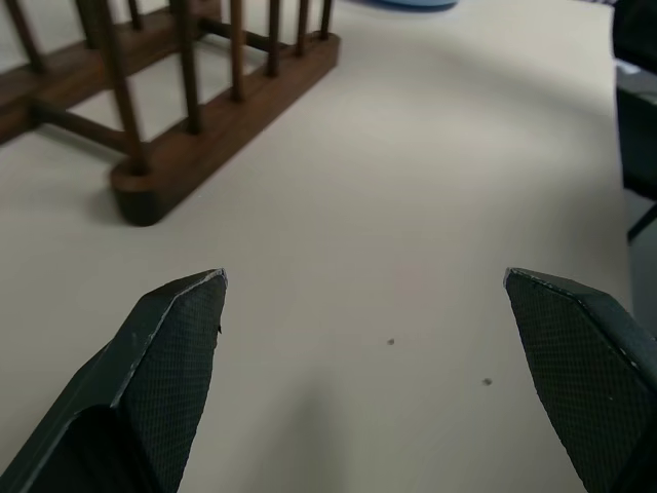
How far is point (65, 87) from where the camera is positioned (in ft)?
0.72

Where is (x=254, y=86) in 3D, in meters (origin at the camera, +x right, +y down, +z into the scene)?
(-0.044, -0.095, 0.238)

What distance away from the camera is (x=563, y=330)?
0.08 metres

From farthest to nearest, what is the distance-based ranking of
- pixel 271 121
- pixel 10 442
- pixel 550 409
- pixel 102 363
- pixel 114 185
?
pixel 271 121 → pixel 114 185 → pixel 10 442 → pixel 550 409 → pixel 102 363

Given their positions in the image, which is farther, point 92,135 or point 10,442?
point 92,135

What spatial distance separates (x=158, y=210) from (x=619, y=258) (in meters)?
0.23

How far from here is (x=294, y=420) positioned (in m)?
0.13

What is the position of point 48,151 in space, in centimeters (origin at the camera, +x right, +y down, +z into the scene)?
(-14.2, -4.9, 20.2)

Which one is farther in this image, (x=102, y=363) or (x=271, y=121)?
(x=271, y=121)

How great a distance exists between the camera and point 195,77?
0.597 feet

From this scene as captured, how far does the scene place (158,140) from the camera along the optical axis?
7.57 inches

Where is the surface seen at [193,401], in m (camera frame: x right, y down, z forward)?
(-0.027, 0.030, 0.079)

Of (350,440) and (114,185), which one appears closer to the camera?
(350,440)

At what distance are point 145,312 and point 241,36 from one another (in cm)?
17.8

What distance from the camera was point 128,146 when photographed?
6.61 inches

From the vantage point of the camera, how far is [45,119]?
0.21 metres

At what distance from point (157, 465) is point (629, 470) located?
73 mm

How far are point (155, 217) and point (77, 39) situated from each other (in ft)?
0.63

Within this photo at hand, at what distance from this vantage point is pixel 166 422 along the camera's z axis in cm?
6.7

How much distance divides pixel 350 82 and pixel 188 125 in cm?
14.4

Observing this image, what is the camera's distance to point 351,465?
0.404ft

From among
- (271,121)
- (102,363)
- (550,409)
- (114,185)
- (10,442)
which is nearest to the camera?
(102,363)
